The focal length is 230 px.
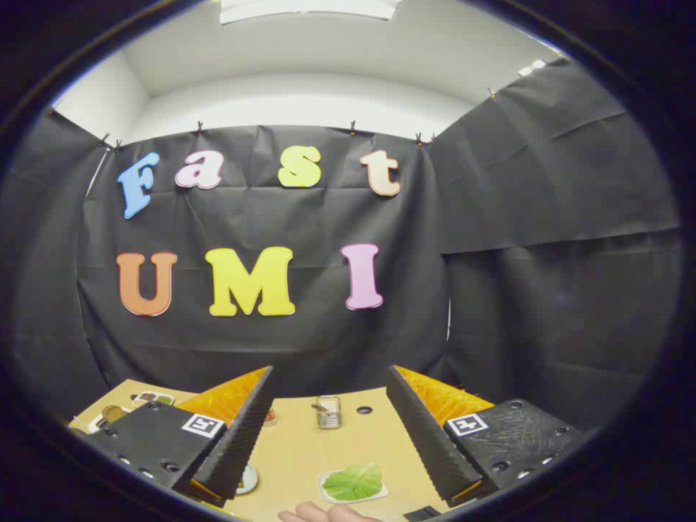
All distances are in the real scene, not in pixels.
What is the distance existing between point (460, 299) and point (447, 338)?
22.9 cm

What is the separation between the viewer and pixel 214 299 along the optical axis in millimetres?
804

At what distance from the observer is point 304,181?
0.964 meters

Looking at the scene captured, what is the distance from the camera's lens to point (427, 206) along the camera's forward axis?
1.074 m

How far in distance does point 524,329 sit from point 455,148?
97.3cm

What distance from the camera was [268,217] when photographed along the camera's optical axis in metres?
0.901

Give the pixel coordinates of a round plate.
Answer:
(248,478)

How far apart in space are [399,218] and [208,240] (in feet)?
2.741

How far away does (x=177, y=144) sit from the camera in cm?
78.8

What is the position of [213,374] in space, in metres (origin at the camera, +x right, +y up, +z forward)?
(-0.547, -0.536, 0.730)

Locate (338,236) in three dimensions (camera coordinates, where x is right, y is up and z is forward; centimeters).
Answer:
(-3.7, 11.7, 97.9)

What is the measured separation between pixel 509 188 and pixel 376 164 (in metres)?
0.653

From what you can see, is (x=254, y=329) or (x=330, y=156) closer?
(x=254, y=329)

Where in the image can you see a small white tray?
(323,493)

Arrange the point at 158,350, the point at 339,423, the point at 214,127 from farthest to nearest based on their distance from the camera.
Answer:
the point at 214,127 → the point at 158,350 → the point at 339,423

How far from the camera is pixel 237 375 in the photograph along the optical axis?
2.502 ft

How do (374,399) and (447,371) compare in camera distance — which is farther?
(447,371)

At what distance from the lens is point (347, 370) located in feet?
2.993

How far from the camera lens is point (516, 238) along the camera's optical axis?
0.681 m
